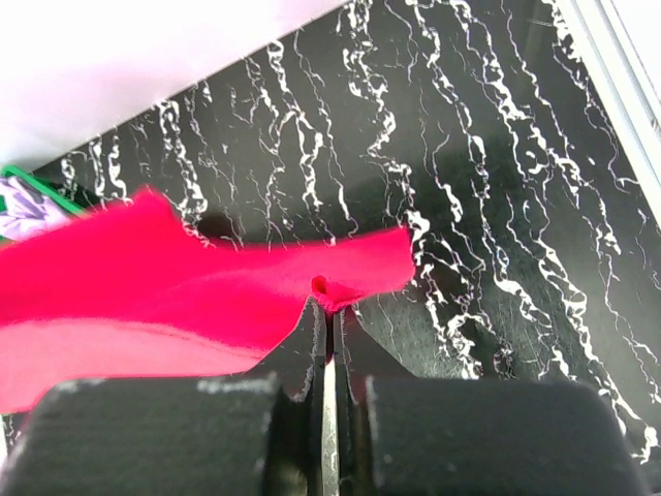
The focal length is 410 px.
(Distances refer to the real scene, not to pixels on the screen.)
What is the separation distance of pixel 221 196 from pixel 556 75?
1.641 feet

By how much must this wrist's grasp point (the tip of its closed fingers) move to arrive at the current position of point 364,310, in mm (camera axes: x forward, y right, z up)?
(412, 42, -61)

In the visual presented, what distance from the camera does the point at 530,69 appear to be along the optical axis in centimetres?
51.9

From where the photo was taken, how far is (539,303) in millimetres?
497

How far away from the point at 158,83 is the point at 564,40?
595mm

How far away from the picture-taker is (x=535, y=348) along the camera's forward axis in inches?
19.47

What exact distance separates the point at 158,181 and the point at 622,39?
2.281 feet

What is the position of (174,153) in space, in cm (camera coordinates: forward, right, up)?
(67.8, -27.0, 16.7)

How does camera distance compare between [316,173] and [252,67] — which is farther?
[252,67]

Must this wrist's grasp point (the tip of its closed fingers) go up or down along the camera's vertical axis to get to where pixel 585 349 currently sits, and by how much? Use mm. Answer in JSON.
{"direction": "down", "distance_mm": 97}

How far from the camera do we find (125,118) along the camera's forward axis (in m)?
0.71

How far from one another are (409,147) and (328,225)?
0.16 m

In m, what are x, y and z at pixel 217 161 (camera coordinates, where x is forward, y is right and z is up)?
(0.651, -0.189, 0.146)

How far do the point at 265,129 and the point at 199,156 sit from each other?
12.4 cm

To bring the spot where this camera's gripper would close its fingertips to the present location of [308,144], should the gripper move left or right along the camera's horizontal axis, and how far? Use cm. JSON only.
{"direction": "left", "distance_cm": 3.8}

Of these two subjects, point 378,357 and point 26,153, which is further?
point 26,153

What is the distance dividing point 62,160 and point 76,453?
895 mm

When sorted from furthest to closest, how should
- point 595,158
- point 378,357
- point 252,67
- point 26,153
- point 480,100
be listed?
point 26,153
point 252,67
point 480,100
point 595,158
point 378,357

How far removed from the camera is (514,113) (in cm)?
52.1

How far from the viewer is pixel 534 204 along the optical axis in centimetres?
50.7

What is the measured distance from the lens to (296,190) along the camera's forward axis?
606 millimetres

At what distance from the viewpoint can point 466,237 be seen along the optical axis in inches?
20.80

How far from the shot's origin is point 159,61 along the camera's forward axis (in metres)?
0.60

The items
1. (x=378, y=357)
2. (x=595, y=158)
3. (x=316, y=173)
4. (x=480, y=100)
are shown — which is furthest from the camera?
(x=316, y=173)

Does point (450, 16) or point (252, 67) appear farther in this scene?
point (252, 67)

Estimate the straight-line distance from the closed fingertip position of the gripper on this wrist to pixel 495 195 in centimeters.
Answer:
43.7

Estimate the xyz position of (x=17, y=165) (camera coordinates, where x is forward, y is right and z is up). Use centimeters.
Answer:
(74.3, -59.0, 16.1)
